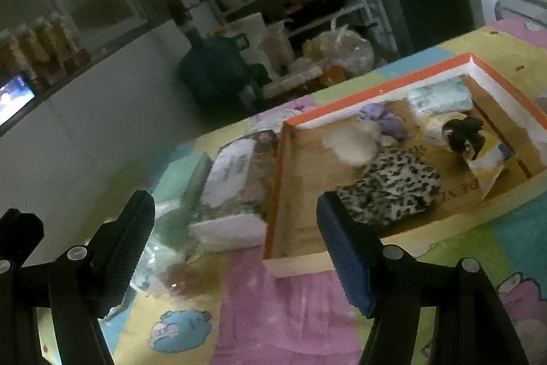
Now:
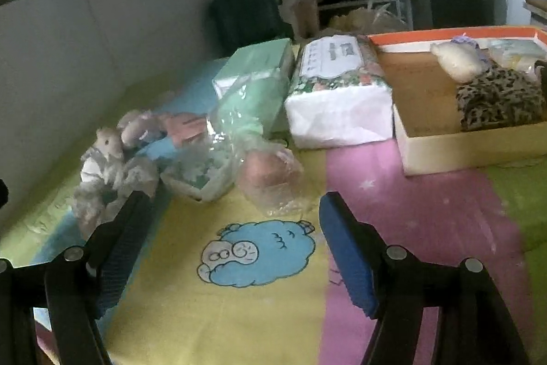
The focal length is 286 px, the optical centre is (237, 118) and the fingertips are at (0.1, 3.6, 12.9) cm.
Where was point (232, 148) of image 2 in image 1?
[160, 263]
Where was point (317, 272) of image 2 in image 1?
[208, 347]
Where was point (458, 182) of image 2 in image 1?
[319, 283]
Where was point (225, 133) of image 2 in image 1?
[153, 253]
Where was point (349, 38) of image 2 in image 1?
[249, 144]
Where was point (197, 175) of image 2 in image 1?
[142, 281]
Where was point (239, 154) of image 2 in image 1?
[165, 268]
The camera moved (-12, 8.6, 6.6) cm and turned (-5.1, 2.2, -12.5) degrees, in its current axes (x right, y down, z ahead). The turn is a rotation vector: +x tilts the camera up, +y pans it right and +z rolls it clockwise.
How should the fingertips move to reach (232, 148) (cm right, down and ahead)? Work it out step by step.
Same point in image 1: (160, 263)
Lens distortion: too large to triangulate
Depth ≈ 21.4 cm
Right of the camera = (x - centre x) × depth / focal length = (232 - 237) × 21.4 / 286 = -0.4 cm
Down from the camera = (y - centre y) × depth / focal length = (148 - 118) × 21.4 / 286 = 2.2 cm
Offset = (right, down, depth) - fingertips = (-0.4, 2.2, 21.4) - (0.1, 3.6, 12.9) = (-0.5, -1.4, 8.5) cm
Between the fingers? no
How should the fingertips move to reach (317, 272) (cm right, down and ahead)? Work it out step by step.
Same point in image 1: (208, 347)
Lens distortion: too large to triangulate
Depth ≈ 14.0 cm
Right of the camera ≈ 4.5 cm
Down from the camera ≈ 8.7 cm
Offset = (right, down, depth) - fingertips = (4.5, 8.7, 14.0) - (0.1, 3.6, 12.9) = (4.4, 5.1, 1.1) cm
Between the fingers? no
